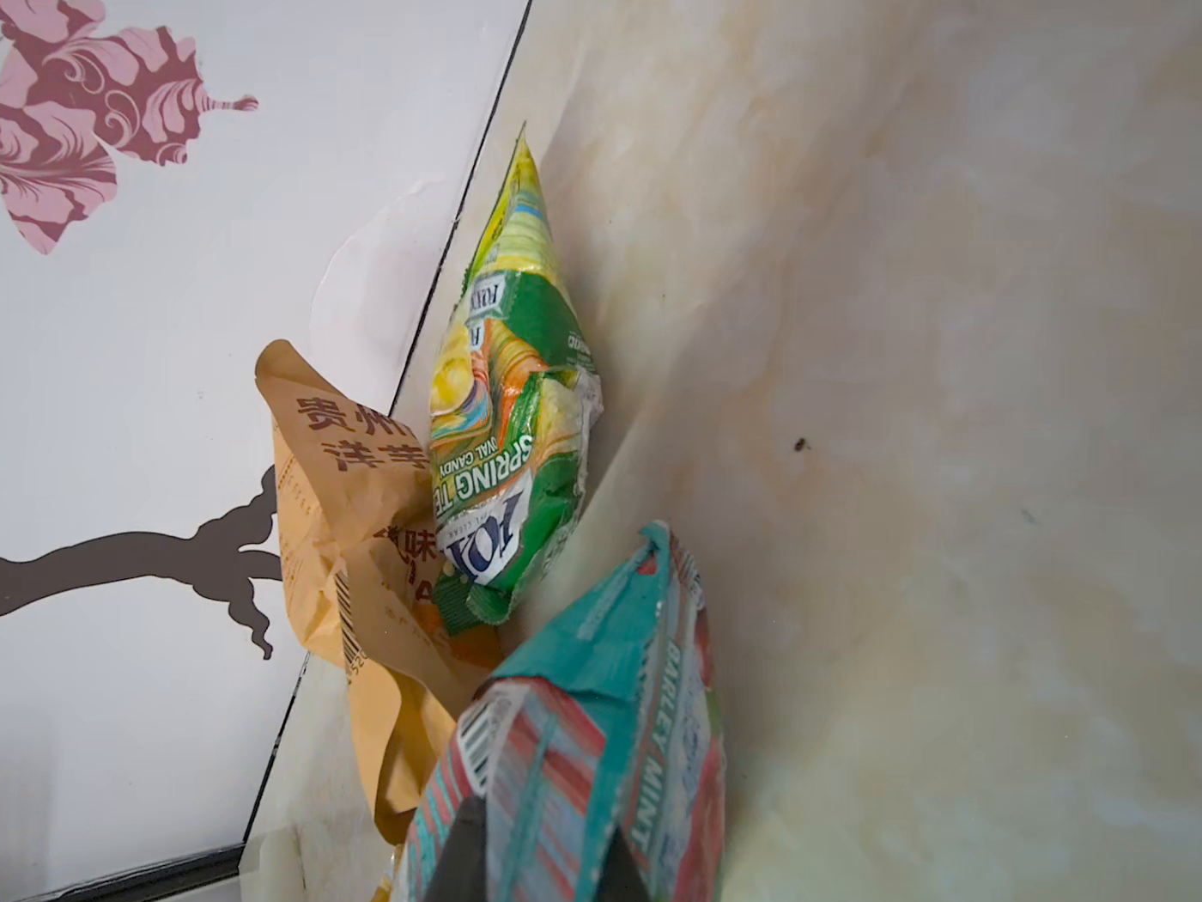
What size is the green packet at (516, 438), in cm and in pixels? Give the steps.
Real span ≈ 15.5 cm
Edge pixels: (516, 148), (516, 603)
Span in the image = 603 - 148 = 455 px
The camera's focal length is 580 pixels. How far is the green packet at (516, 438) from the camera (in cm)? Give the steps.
Depth = focal length * real span / span in the image = 580 * 15.5 / 455 = 19.8 cm
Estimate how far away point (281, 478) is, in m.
0.286
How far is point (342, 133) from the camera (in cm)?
33.6
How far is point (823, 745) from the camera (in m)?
0.150
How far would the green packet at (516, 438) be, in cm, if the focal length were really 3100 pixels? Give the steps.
Depth = focal length * real span / span in the image = 3100 * 15.5 / 455 = 105.6 cm
